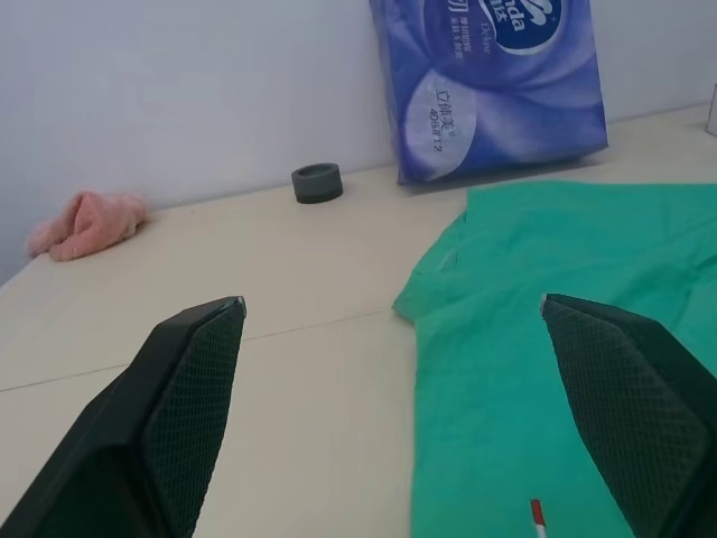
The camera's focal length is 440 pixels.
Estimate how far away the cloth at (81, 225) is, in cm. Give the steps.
Physical span ≈ 14.7 cm
Opposite edges: (27, 251), (139, 198)
Apparent span = sqrt((139 - 27)^2 + (251 - 198)^2) = 124 px
Depth = focal length * physical span / apparent span = 440 * 14.7 / 124 = 52.2 cm
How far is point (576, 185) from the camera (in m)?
0.433
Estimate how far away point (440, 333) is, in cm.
24.7
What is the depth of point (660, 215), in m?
0.359
